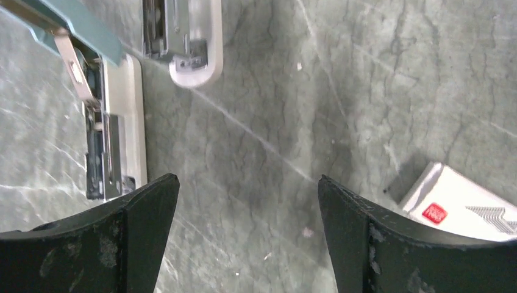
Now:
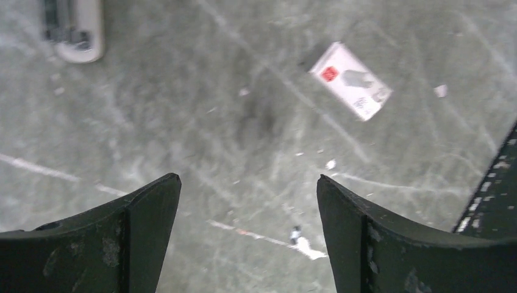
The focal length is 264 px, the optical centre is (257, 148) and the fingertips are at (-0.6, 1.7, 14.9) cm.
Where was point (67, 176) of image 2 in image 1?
out of view
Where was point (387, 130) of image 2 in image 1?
out of view
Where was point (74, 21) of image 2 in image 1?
[117, 171]
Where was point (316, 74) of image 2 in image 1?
[412, 213]
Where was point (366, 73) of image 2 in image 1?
[505, 209]
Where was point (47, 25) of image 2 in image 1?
[95, 178]
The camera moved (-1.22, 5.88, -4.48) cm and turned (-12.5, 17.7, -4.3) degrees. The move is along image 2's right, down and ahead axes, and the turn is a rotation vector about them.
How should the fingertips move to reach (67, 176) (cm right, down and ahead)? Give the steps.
In image 1: out of view, so can't triangulate
Depth by eye ≈ 22.2 cm
Right of the camera ≈ -16.2 cm
Down from the camera ≈ 2.4 cm
Offset = (right, down, depth) - fingertips = (-16.2, 2.4, 22.2) - (-0.6, 1.7, 14.9) = (-15.6, 0.7, 7.3) cm
Would the fingertips close on that exact spot? no
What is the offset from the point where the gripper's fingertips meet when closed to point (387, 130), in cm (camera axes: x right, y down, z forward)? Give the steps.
In image 1: out of view, so can't triangulate
Depth by eye ≈ 21.9 cm
Right of the camera = (x - centre x) × depth / focal length = (387 - 257) × 21.9 / 264 = 10.8 cm
Down from the camera = (y - centre y) × depth / focal length = (130 - 148) × 21.9 / 264 = -1.5 cm
Offset = (right, down, depth) - fingertips = (10.8, -1.5, 21.9) - (-0.6, 1.7, 14.9) = (11.4, -3.2, 7.0) cm
Would the fingertips close on that exact spot? no
